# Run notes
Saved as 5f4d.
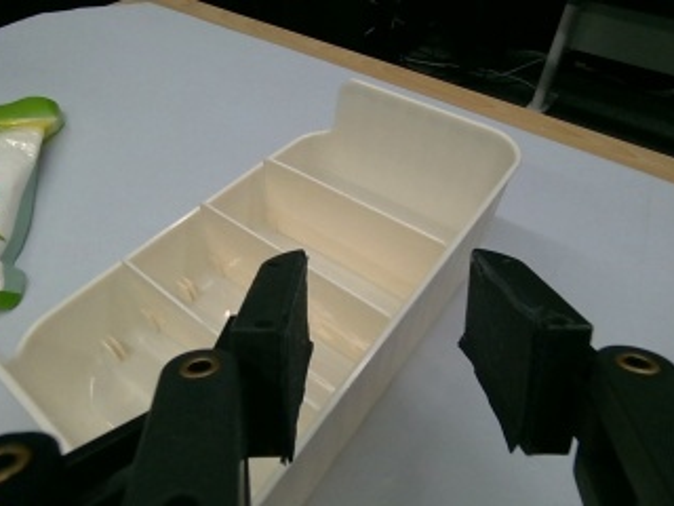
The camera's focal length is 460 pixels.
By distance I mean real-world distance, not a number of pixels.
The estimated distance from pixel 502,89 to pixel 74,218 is 1.747m.
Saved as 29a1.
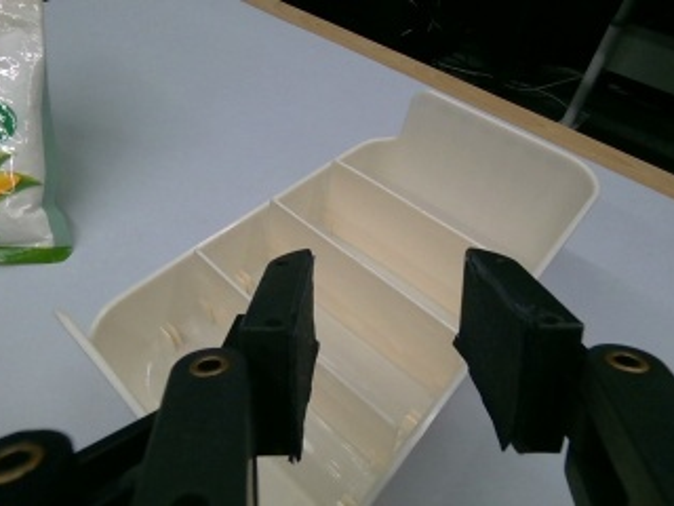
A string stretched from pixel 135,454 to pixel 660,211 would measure 0.424m.
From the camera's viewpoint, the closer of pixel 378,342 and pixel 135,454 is pixel 135,454.
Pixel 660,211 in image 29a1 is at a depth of 0.365m.
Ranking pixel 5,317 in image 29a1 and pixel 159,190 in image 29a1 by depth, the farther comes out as pixel 159,190 in image 29a1.
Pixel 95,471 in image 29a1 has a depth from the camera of 0.061m.
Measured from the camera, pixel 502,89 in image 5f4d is 1.744m away.
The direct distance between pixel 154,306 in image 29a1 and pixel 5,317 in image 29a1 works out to 0.102m.
